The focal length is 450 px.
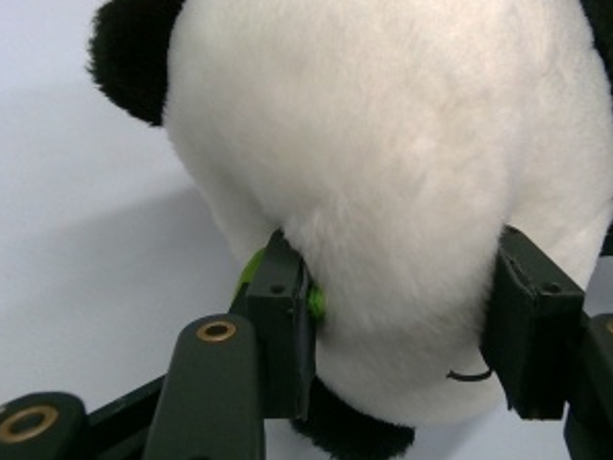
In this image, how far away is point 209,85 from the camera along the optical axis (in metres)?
0.10

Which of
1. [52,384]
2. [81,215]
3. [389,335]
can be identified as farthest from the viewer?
[81,215]

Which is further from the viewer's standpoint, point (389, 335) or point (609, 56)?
point (609, 56)

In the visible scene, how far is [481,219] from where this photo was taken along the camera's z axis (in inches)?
3.18

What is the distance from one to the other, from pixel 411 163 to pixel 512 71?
32mm

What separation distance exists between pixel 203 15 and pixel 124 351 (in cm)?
10.0

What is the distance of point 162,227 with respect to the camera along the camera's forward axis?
167 mm

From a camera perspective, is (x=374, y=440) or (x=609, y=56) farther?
(x=374, y=440)

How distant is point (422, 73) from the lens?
8.9 cm

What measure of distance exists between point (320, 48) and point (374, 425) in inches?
4.48

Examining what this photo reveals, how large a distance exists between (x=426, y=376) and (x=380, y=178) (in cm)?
4.3

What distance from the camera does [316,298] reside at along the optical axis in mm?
87

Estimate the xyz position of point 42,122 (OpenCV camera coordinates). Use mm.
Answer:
(-97, -40, 177)

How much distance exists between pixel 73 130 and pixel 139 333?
85mm

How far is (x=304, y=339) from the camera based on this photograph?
0.08 m

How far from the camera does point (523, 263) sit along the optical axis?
7.7 cm

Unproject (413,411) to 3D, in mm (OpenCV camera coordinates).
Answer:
(24, 41, 99)

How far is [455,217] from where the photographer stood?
0.266 feet

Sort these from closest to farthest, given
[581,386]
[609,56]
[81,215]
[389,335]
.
[581,386] < [389,335] < [609,56] < [81,215]

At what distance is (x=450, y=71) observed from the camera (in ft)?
0.29

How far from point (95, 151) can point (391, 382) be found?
141 mm

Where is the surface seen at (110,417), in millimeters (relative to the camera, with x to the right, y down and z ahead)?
(-27, 26, 64)

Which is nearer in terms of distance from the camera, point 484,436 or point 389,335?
point 389,335
